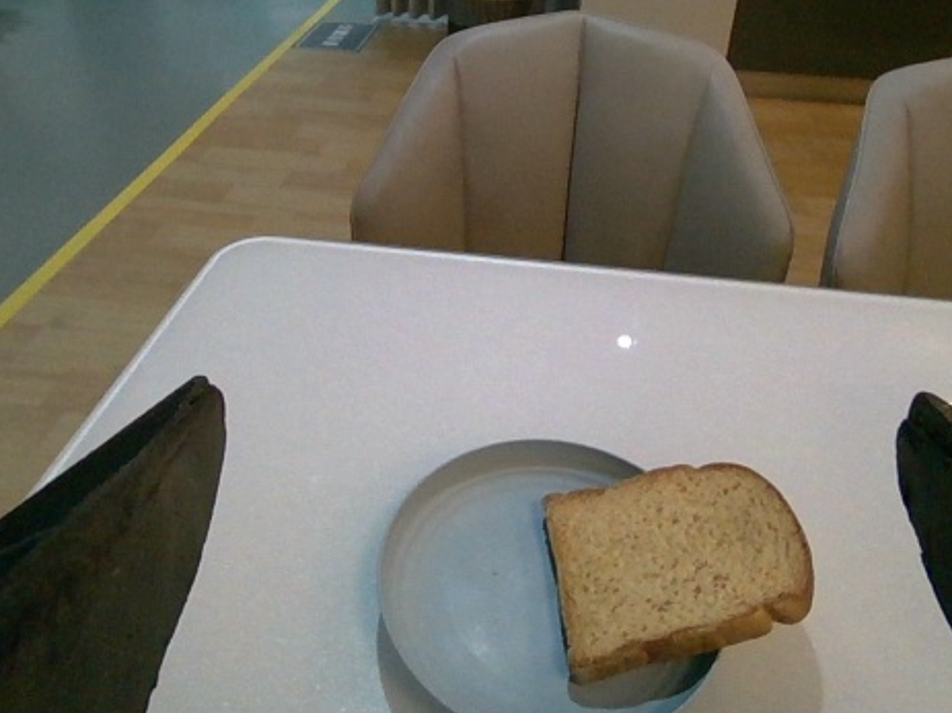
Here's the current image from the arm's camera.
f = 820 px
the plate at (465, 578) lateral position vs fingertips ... Left: 18 millimetres.
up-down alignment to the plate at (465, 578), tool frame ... Down: 341 millimetres.
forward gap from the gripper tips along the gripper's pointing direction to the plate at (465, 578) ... 238 millimetres.
